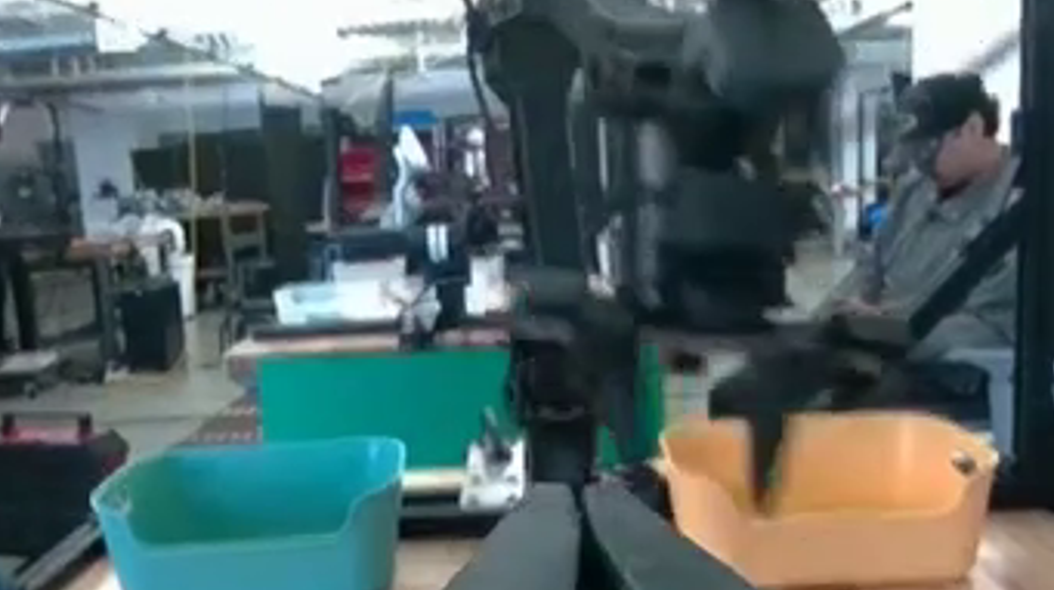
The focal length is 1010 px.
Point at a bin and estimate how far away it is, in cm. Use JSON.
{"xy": [873, 520], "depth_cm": 61.5}
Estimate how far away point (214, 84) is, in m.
4.832
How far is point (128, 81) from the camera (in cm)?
481.9
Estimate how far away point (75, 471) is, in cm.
318.4
